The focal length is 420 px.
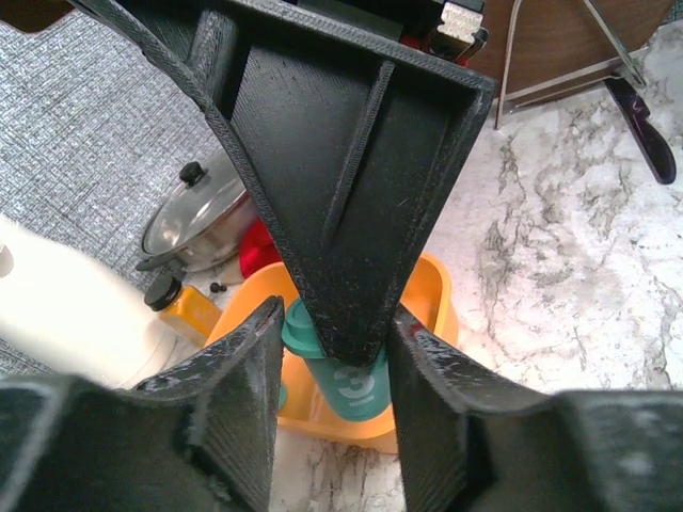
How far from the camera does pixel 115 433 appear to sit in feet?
0.131

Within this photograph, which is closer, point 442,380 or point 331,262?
point 442,380

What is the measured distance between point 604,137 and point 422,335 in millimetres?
432

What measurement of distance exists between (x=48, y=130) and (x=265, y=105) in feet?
2.153

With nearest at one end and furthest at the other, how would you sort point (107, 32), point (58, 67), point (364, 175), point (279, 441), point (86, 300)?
1. point (364, 175)
2. point (279, 441)
3. point (86, 300)
4. point (58, 67)
5. point (107, 32)

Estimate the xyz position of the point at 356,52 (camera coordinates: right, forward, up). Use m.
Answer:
(0.003, 0.092, 0.045)

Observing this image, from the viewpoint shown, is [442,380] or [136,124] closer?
[442,380]

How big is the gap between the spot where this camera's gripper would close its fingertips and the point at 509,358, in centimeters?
23.1

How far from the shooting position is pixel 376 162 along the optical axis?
10.5 cm

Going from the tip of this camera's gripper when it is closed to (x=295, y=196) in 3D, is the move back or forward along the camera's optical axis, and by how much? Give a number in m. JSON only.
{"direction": "back", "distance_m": 0.042}

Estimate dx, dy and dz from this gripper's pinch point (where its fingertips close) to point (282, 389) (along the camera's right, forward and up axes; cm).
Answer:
(-5.0, 25.1, -10.9)

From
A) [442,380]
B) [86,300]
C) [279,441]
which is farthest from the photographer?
[86,300]

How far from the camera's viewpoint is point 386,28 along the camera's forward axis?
108mm

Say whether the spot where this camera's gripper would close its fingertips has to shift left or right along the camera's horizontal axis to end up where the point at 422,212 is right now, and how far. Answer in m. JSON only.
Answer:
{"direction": "right", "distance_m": 0.027}

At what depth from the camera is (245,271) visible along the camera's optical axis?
1.842ft

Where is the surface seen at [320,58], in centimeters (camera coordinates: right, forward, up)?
(-0.5, 9.9, 4.7)

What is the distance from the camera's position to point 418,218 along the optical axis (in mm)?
107

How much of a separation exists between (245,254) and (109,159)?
305mm

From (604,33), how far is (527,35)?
0.075m

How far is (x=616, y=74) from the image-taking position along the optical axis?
0.459 meters

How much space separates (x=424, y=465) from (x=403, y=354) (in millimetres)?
28

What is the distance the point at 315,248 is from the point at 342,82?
0.137 ft

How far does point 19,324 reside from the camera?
1.451 ft

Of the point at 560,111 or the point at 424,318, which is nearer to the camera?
the point at 424,318

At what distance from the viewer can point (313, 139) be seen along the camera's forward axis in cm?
10.4

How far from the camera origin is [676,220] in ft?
1.087

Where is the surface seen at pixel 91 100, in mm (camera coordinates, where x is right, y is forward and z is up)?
(-391, 647, 245)
